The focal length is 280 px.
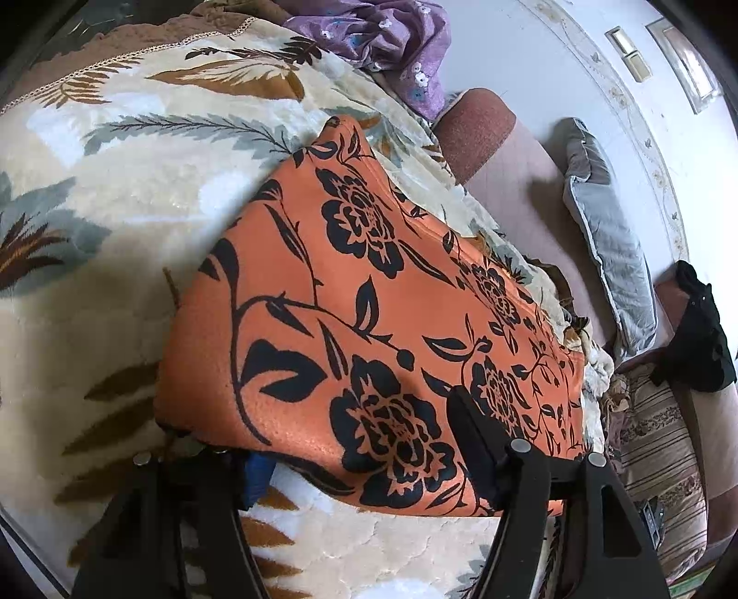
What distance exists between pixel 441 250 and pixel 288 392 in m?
0.196

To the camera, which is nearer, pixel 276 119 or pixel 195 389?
pixel 195 389

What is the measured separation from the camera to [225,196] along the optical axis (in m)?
0.136

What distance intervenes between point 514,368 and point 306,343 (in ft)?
0.639

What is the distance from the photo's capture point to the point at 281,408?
0.241ft

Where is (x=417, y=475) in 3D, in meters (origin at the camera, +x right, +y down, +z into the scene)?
(0.020, 0.064, 0.100)

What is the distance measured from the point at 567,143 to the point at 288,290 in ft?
2.807

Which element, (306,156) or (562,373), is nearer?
(306,156)

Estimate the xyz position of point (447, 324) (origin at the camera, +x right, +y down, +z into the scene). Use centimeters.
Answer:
(5.0, 0.5, 17.5)

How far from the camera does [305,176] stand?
14.1 cm

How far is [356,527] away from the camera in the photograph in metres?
0.106

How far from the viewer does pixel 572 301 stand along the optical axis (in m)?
0.510

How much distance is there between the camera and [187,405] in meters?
0.061

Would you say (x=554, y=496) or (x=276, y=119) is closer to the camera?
(x=554, y=496)

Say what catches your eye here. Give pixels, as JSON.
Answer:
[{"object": "plush leaf-print blanket", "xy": [116, 194]}]

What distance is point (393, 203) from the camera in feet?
0.725

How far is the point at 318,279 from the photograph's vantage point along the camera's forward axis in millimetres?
119

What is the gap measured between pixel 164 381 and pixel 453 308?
17.1cm
